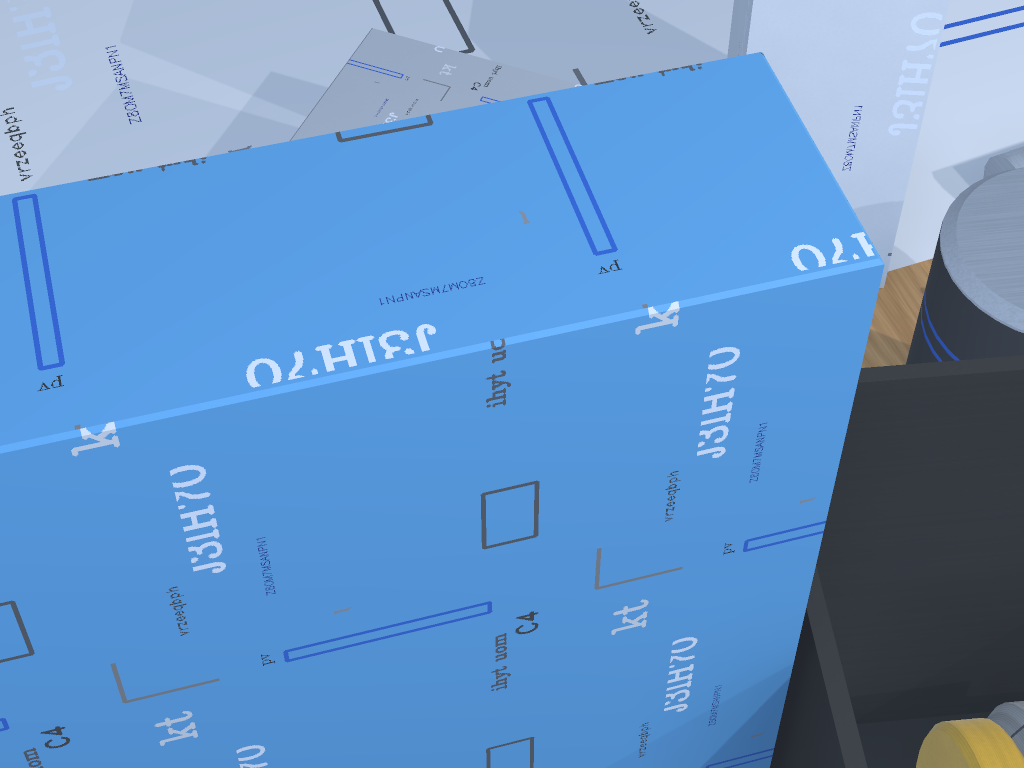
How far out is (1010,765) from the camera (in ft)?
1.507

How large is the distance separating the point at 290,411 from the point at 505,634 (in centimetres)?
8.5

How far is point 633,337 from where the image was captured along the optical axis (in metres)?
0.286

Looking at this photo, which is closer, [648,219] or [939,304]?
[648,219]

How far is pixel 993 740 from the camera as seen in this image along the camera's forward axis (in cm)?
46.8

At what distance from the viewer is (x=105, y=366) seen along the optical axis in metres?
0.275

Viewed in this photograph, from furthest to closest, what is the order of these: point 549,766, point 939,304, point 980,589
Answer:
1. point 939,304
2. point 980,589
3. point 549,766

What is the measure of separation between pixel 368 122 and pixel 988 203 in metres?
0.213

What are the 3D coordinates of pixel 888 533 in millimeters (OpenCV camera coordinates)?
(100, 40, 480)

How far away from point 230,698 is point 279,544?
0.151 ft

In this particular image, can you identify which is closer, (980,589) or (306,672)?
(306,672)

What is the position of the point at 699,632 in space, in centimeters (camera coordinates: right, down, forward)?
(3.8, 5.0, 36.3)

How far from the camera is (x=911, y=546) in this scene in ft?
1.594

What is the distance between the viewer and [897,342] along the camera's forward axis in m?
0.664

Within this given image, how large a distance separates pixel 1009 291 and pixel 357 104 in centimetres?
23.7

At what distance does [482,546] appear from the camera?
1.045ft

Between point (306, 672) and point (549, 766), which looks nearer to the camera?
point (306, 672)

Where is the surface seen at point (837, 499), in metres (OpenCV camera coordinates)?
(0.084, 0.030, 0.465)

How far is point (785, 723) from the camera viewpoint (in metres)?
0.421

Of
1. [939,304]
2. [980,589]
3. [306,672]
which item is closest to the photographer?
[306,672]

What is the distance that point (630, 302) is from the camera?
0.284 meters

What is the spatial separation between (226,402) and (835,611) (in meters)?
0.278

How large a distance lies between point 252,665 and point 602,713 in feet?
0.278
